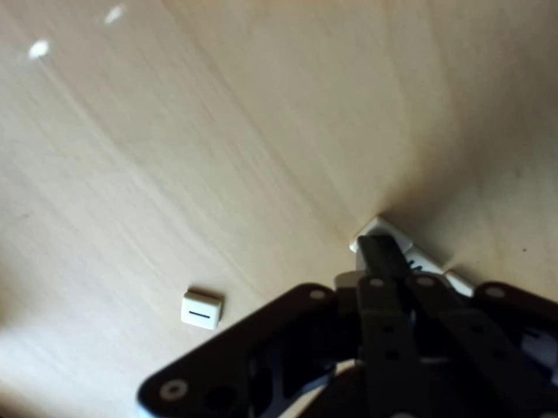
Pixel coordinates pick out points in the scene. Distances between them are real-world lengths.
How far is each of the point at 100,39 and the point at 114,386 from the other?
0.212 metres

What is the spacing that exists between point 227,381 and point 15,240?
17.4cm

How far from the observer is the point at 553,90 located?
12.8 cm

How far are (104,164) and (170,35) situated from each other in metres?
0.063

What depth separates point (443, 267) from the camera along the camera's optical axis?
17.2 cm

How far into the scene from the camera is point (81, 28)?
150mm

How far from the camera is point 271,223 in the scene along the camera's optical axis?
0.582 feet

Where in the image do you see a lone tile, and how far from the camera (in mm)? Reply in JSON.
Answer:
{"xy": [200, 310], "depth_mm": 208}

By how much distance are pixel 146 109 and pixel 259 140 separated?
0.044m

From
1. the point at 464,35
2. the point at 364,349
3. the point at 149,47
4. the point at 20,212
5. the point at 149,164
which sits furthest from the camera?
the point at 20,212

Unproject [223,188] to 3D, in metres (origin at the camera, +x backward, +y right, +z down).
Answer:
(-0.173, -0.022, -0.008)

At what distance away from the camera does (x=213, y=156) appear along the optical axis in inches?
6.53

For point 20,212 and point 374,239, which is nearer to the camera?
point 374,239

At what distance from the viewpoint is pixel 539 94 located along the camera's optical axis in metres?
0.130

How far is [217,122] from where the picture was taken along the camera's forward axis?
158 mm

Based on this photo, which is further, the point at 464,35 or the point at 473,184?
the point at 473,184

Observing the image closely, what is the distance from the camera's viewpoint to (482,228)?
0.520 feet

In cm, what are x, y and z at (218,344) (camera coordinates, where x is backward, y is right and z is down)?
(-10.0, -1.4, 3.2)
